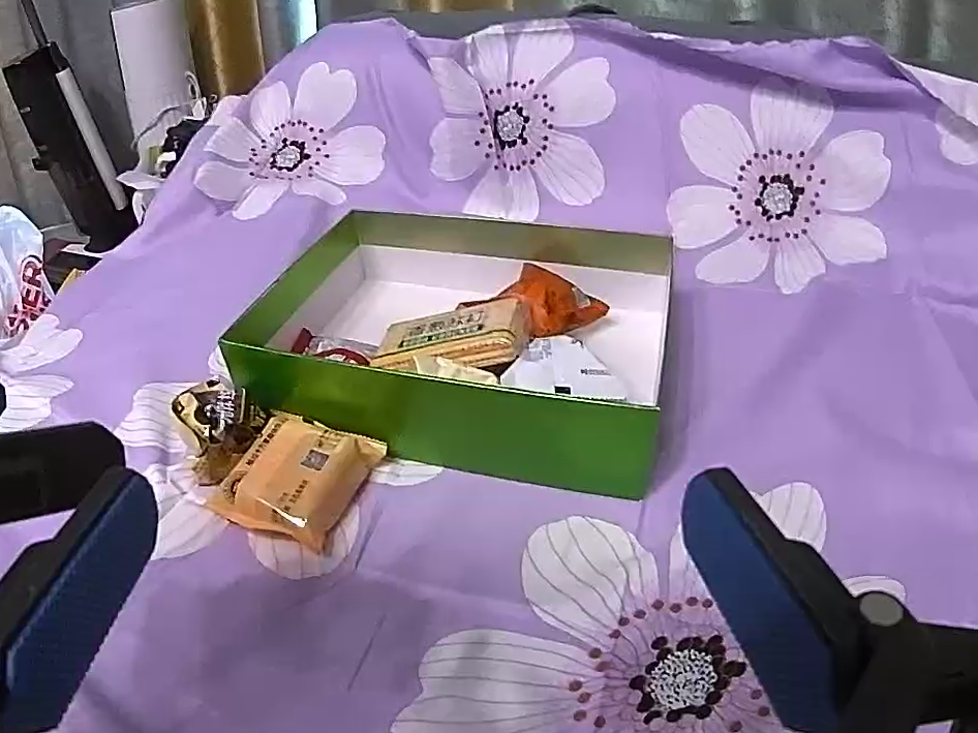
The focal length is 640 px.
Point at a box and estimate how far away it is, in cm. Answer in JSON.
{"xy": [374, 273], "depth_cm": 56.3}
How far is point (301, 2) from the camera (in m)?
1.135
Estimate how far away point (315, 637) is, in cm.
27.3
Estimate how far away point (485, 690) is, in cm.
24.1
